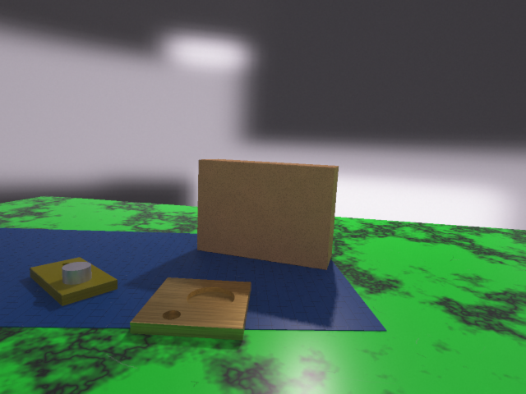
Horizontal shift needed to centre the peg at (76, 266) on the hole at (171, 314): 12 cm
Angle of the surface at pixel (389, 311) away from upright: 90 degrees
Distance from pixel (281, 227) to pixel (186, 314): 18 cm
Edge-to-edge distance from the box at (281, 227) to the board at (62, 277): 14 cm
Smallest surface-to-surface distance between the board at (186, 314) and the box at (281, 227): 9 cm
